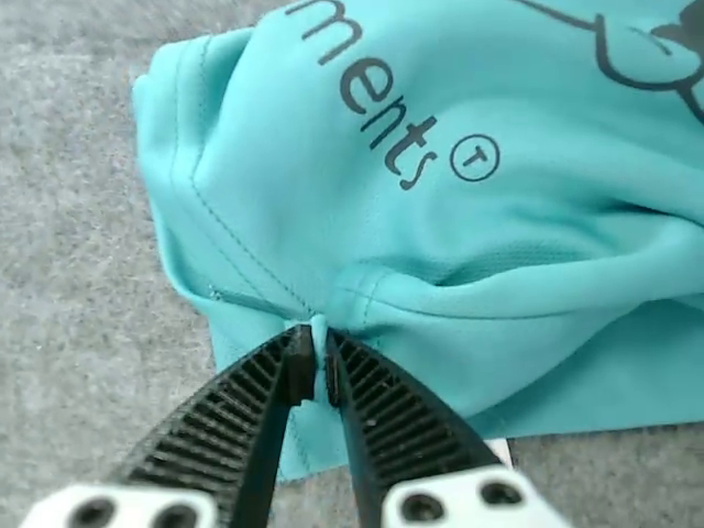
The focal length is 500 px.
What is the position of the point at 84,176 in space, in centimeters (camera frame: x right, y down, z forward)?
(-8.2, -2.7, 16.0)

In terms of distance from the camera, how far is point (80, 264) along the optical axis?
0.160 metres

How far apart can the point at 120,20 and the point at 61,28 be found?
21 millimetres

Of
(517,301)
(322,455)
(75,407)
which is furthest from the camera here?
(75,407)

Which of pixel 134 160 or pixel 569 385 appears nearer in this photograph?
pixel 569 385

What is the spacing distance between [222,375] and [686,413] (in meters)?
0.115

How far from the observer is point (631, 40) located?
4.49 inches

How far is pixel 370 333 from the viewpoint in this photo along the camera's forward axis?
128 millimetres

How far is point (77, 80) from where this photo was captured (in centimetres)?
16.1

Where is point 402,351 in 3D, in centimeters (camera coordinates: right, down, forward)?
(1.5, 2.3, 12.7)

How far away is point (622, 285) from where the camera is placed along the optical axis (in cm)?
11.5

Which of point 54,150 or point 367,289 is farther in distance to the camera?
point 54,150

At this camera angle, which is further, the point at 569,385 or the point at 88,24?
the point at 88,24

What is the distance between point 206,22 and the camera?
6.10 inches

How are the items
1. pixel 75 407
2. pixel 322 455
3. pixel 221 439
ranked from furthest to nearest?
1. pixel 75 407
2. pixel 322 455
3. pixel 221 439

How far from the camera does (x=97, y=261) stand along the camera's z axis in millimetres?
159

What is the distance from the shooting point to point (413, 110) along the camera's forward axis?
0.400 feet

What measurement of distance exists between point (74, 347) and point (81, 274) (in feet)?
0.076

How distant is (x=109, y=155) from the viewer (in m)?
0.159

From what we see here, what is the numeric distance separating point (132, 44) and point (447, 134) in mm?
106

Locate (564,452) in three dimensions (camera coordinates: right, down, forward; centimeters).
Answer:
(6.1, 5.3, 13.7)

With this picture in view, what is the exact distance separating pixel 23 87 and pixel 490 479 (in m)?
0.178

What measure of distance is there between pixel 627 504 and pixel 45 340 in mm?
179
